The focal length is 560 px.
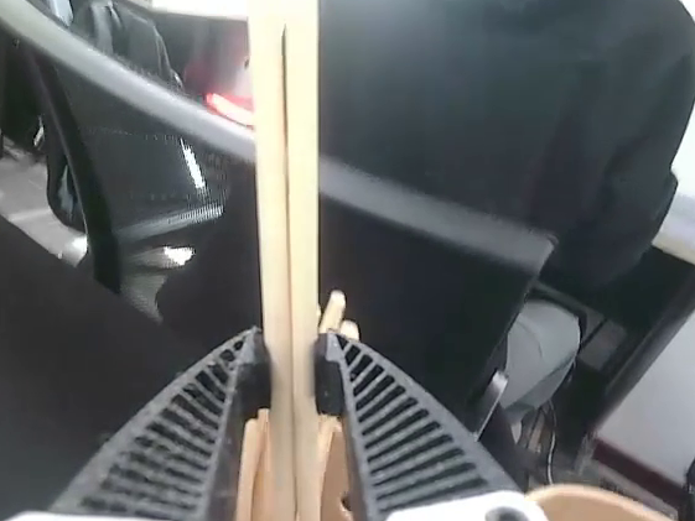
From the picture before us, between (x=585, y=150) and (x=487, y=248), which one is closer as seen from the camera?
(x=487, y=248)

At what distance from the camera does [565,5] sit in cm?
39.9

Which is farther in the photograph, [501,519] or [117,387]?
[117,387]

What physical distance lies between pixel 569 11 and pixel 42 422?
1.414ft

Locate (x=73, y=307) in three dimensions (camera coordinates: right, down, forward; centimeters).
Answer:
(-19.4, 3.3, 39.7)

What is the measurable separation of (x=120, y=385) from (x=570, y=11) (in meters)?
0.396

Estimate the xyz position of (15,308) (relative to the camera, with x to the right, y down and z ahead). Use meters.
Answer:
(-0.226, 0.033, 0.380)

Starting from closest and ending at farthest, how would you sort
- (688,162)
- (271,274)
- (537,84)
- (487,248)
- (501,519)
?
(501,519), (271,274), (487,248), (537,84), (688,162)

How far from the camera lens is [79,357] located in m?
0.362

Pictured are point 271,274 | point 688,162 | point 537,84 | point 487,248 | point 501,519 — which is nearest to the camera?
point 501,519

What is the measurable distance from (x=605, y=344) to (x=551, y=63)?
3.844 ft

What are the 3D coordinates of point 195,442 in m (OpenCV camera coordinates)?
(-0.026, 0.031, 0.094)

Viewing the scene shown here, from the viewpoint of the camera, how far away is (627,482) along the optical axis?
4.953 feet

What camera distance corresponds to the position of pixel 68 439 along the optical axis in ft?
1.017

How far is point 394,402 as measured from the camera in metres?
0.106

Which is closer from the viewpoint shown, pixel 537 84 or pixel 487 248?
pixel 487 248

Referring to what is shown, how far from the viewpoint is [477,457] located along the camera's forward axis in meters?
0.091

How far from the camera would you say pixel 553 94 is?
414 mm

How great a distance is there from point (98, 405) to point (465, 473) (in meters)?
0.303

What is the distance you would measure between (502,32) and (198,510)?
40.6cm

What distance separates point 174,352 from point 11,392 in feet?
0.331

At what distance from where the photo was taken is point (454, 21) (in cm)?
41.0

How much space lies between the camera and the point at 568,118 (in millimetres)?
423
